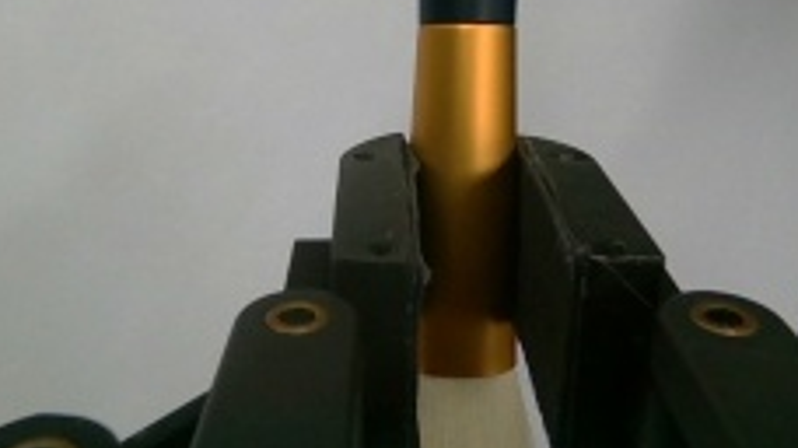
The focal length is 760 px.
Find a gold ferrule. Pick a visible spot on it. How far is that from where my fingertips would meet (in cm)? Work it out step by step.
Where the fingertips would meet: at (452, 209), depth ≈ 11.2 cm
Gold ferrule: at (463, 131), depth ≈ 8.6 cm
Forward = object depth - fingertip depth = 8.6 - 11.2 = -2.6 cm
Right of the fingertips ≈ -0.1 cm
Down from the fingertips ≈ -0.9 cm
Total distance = √(forward² + right² + down²) = √((-2.6)² + (-0.1)² + (-0.9)²) = 2.8 cm
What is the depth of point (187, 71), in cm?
21.7
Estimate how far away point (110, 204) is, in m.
0.197
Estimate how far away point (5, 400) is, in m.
0.173
